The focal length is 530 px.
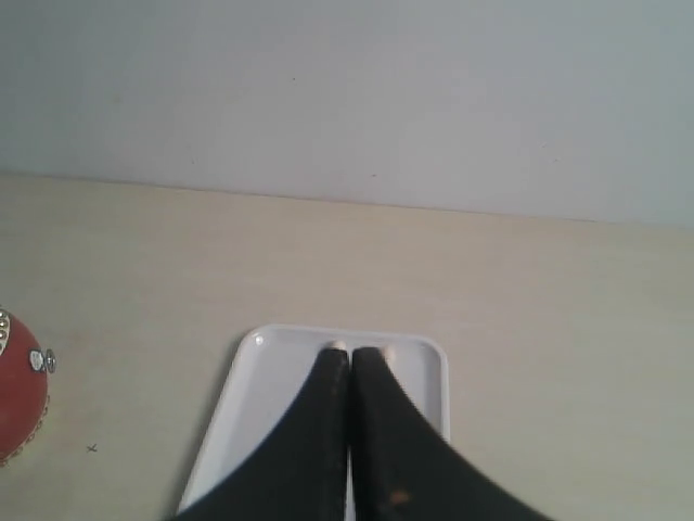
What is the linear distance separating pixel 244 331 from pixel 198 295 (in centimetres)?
7.8

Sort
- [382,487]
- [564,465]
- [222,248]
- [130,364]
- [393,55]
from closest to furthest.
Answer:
[382,487] → [564,465] → [130,364] → [393,55] → [222,248]

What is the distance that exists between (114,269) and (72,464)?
0.241 meters

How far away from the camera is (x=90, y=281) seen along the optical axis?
0.598 m

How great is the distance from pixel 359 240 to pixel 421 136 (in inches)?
5.55

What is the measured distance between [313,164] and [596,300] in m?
0.357

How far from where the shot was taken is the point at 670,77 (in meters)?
0.516

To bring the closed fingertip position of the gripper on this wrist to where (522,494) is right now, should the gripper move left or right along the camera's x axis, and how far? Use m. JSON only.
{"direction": "right", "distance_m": 0.127}

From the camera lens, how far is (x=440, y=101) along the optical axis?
22.89 inches

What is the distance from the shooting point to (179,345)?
0.518 metres

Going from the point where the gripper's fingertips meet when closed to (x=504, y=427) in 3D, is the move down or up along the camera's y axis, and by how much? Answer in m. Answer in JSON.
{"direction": "down", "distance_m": 0.119}

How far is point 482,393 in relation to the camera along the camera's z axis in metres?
0.460

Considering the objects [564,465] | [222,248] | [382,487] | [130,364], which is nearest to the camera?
[382,487]

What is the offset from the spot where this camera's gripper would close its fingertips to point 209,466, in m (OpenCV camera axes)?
(-0.106, 0.142, 0.295)

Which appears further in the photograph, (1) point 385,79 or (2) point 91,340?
(1) point 385,79

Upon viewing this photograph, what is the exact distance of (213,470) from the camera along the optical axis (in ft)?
1.358

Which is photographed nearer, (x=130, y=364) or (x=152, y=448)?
(x=152, y=448)

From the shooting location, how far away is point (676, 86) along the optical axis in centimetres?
52.0

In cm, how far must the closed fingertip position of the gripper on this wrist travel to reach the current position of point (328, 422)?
3.6

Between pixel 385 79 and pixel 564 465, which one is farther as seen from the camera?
pixel 385 79

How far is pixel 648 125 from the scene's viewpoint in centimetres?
55.2

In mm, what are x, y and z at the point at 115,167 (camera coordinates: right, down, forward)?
(-320, -98, 749)

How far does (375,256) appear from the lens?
0.611m

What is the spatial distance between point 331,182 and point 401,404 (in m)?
0.606

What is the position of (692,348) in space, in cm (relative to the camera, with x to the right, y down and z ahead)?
(31.5, 10.1, 49.0)

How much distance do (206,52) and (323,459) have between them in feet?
1.966

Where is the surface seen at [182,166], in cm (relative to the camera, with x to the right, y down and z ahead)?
(-21.9, -9.6, 72.2)
